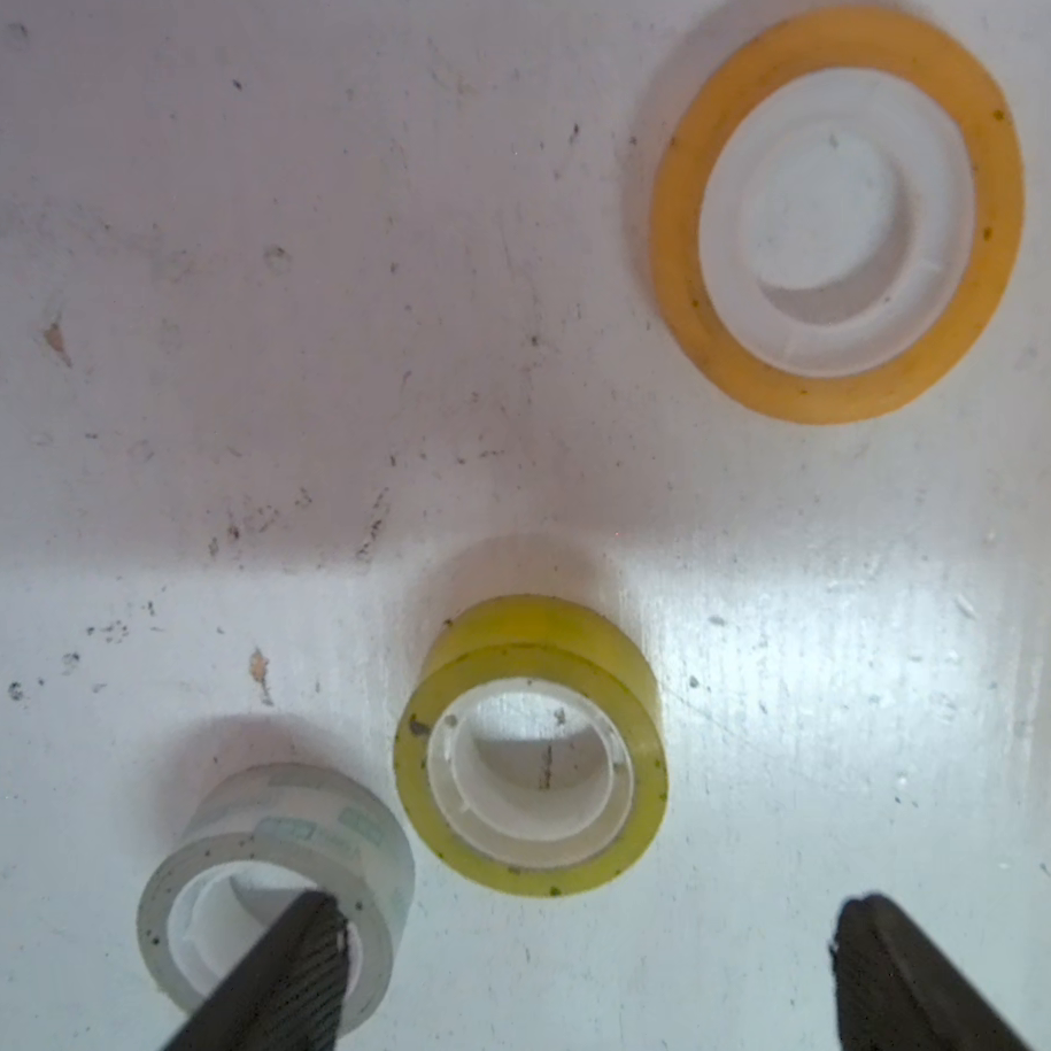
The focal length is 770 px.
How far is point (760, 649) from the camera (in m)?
0.141
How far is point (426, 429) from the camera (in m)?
0.130
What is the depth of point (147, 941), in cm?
13.9
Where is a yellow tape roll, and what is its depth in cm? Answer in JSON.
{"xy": [525, 751], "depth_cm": 14.8}
